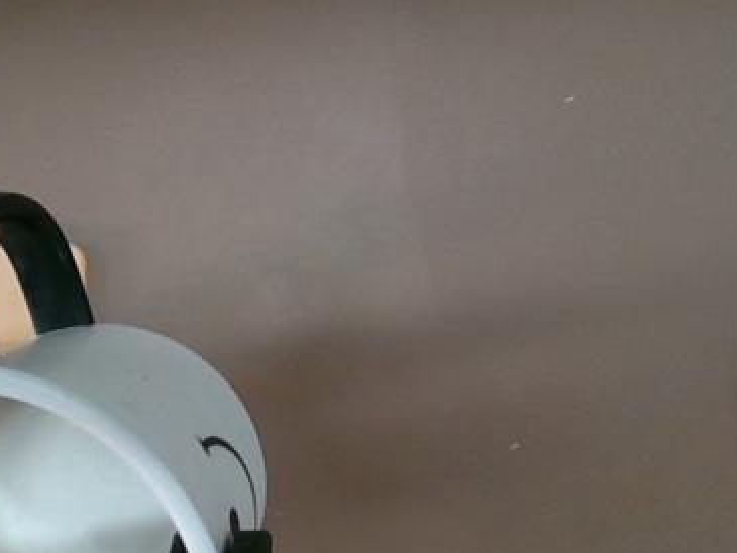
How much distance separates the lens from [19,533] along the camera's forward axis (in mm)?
196

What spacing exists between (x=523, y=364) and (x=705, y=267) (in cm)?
12.7

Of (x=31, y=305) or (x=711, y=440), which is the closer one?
(x=31, y=305)

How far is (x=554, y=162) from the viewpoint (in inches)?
19.78

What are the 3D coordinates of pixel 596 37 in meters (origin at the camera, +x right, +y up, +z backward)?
(0.139, 0.148, -0.503)

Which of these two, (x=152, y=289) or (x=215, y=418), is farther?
(x=152, y=289)

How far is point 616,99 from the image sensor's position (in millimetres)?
505

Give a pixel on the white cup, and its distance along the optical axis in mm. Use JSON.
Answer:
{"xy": [7, 537], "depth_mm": 194}

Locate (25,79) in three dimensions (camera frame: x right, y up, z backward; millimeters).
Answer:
(-216, 124, -471)

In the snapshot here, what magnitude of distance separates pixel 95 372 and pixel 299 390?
0.344 meters

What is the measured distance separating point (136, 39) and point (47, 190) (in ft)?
0.362

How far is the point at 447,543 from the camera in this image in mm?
504

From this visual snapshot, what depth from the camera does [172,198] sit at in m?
0.481

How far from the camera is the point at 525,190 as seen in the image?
0.501 m

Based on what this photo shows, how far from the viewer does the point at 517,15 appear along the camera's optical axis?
19.60 inches

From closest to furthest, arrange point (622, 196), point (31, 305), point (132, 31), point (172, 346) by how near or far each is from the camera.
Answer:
point (31, 305)
point (172, 346)
point (132, 31)
point (622, 196)

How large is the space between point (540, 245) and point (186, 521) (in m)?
0.397

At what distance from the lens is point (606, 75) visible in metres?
0.504
